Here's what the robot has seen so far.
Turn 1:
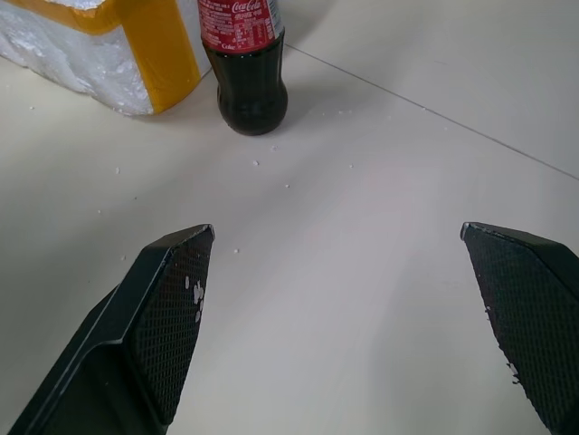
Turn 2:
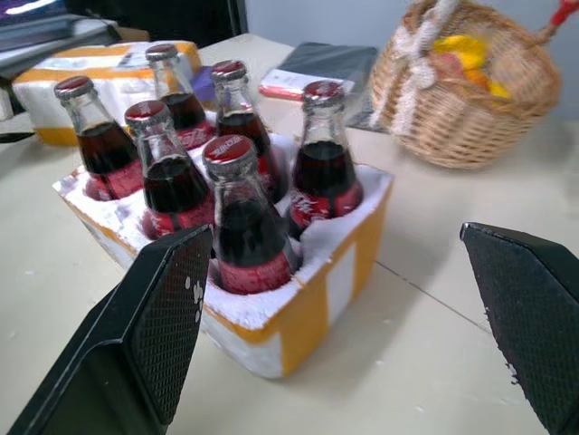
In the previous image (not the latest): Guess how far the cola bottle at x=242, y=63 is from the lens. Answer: 23.2 centimetres
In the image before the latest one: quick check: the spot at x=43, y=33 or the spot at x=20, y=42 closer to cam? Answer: The spot at x=43, y=33
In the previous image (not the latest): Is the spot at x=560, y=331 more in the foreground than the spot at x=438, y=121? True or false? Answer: True
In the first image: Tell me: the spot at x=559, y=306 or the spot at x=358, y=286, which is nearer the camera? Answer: The spot at x=559, y=306
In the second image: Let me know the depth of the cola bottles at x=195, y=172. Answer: 25.3 centimetres
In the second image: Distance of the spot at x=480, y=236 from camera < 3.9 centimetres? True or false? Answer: False
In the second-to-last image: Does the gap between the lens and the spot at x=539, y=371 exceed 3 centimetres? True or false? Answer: True
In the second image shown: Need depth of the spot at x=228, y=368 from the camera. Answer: 28.4 centimetres
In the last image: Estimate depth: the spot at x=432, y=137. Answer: 40.0 centimetres
